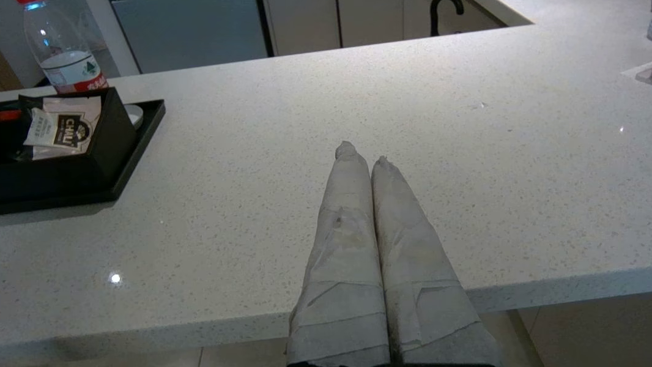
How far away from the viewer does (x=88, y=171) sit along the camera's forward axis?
464 mm

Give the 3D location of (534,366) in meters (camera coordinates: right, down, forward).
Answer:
(0.577, 0.506, 1.057)

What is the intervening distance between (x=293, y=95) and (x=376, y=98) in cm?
13.9

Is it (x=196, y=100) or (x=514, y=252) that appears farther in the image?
(x=196, y=100)

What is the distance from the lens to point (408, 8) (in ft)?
6.232

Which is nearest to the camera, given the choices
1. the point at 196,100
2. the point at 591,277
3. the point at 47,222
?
the point at 591,277

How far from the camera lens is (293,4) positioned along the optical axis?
186.6cm

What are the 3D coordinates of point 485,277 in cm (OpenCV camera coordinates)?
(13.8, 8.2, 33.6)

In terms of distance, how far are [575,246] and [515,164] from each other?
0.421 ft

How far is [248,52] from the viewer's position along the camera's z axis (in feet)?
6.340

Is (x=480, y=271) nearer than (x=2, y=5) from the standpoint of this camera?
Yes

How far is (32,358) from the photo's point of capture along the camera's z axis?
35.0cm

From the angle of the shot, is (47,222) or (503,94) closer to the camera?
(47,222)

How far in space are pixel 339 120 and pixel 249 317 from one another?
12.81 inches

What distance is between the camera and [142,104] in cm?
65.2

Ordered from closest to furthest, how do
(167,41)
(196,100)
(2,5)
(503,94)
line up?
(503,94), (196,100), (167,41), (2,5)

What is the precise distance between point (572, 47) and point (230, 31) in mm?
1534

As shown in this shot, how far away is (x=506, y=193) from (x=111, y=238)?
425mm

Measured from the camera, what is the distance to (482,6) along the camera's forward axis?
3.396 feet

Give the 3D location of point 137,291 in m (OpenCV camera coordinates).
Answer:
(-0.175, 0.101, 0.368)

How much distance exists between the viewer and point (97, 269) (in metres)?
0.397

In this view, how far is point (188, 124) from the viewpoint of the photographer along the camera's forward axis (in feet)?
2.020

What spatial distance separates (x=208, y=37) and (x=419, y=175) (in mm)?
1691
